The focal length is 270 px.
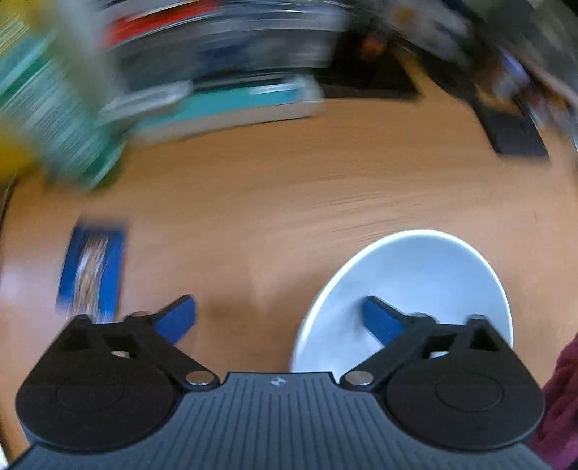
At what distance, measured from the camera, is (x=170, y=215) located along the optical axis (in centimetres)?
17.0

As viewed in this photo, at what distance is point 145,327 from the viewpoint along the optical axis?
0.261ft

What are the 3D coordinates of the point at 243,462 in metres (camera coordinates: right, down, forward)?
(-0.008, 0.040, 0.034)

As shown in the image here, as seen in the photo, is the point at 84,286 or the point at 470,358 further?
the point at 84,286

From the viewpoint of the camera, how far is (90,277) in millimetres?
151

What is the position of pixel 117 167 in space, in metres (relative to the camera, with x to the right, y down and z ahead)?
(-0.134, -0.053, 0.175)

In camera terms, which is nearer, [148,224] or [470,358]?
[470,358]

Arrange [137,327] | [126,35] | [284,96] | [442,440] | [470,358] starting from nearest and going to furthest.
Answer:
1. [442,440]
2. [470,358]
3. [137,327]
4. [126,35]
5. [284,96]

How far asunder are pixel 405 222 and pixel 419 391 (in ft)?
0.484

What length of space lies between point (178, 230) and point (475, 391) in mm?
176

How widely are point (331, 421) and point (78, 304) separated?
0.187m

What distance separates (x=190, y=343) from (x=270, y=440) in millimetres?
127

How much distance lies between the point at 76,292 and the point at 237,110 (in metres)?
0.181

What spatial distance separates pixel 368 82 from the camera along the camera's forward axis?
0.696ft

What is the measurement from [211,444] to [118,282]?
0.154 metres

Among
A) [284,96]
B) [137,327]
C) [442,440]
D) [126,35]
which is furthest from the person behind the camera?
[284,96]

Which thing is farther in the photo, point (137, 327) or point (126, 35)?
point (126, 35)

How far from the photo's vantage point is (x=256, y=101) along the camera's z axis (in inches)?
7.38

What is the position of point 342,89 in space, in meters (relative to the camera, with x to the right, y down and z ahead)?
(0.047, -0.127, 0.208)

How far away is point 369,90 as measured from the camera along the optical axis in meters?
0.210

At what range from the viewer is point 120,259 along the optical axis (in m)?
0.158

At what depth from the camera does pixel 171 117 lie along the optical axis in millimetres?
180

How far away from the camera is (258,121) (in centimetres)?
19.3
